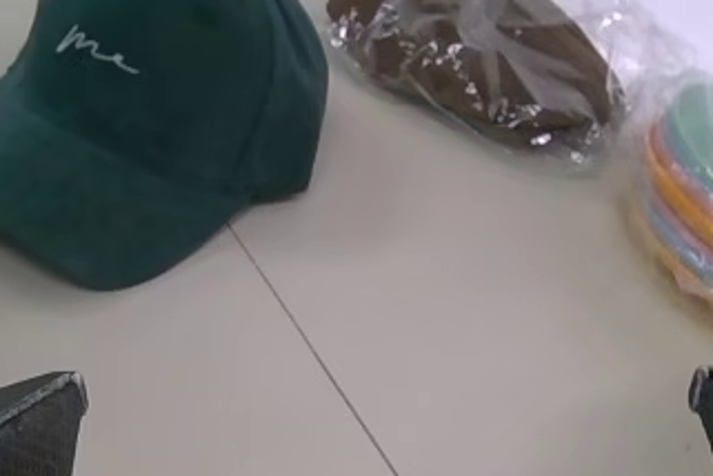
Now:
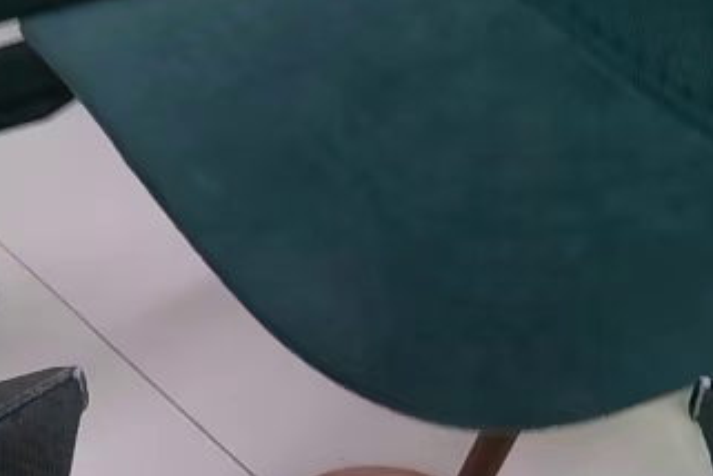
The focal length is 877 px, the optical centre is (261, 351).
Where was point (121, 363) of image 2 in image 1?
[335, 397]
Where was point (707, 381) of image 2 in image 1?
on the gripper
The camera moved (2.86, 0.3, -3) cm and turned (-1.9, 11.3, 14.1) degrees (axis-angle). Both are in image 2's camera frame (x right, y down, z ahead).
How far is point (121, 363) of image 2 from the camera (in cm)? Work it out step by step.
Same point in image 1: (335, 397)
Lens distortion: small
Without the rotation = (335, 397) rotated by (1.9, -11.3, -14.1) degrees = (169, 370)
Parallax in x = 169 − 121 = 48 px
Pixels from centre = 169 − 261 = -92 px
Depth = (focal length × move right − pixels from centre × move ahead) ÷ parallax = (877 × 2.86 − (-92) × (-3)) ÷ 48 = (2508.22 − 276) ÷ 48 = 2232.22 ÷ 48 = 46.5 cm
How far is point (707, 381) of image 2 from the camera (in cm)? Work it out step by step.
Same point in image 1: it moves with the camera, so can't triangulate
Depth ≈ 10.7 cm
